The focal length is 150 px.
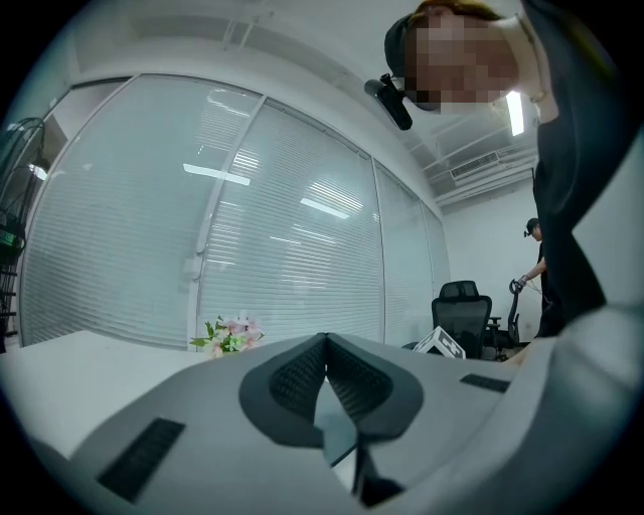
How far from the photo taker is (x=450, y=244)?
225.3cm

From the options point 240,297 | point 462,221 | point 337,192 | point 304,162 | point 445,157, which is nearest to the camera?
point 240,297

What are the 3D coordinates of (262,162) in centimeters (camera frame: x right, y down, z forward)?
(-32.2, -50.5, 69.8)

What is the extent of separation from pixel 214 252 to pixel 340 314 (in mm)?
671

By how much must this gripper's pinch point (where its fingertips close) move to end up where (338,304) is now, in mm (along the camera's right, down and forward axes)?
(78, 202, 687)

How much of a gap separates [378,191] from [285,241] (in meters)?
0.992

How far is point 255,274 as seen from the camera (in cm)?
60.4

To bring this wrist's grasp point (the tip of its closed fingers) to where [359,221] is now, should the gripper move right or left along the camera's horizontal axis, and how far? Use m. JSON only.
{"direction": "right", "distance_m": 0.247}

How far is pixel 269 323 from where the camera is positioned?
59.6 centimetres

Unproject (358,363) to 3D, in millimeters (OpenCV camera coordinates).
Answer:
(19, 57, 70)

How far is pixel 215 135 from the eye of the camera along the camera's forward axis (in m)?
0.562

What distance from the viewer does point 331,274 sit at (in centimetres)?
80.6

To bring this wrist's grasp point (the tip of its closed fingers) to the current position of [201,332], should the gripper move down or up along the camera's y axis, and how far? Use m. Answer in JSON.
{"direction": "down", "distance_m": 0.228}

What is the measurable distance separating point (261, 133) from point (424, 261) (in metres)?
1.858

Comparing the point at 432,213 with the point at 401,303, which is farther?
the point at 432,213

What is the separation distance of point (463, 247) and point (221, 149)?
331.9 cm

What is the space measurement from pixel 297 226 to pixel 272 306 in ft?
1.308

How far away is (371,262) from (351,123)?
145.1 centimetres

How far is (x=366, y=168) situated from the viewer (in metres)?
1.228

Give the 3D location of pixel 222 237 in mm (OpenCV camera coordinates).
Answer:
(-407, -79, 552)

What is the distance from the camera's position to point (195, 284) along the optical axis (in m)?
0.462

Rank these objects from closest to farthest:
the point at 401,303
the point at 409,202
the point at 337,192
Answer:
1. the point at 337,192
2. the point at 401,303
3. the point at 409,202

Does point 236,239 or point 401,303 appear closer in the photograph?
point 236,239

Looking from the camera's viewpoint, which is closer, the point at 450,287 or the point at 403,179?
the point at 450,287

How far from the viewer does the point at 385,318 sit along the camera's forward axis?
3.207ft

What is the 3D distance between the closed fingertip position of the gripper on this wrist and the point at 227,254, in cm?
59.4

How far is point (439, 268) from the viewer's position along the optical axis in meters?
1.793
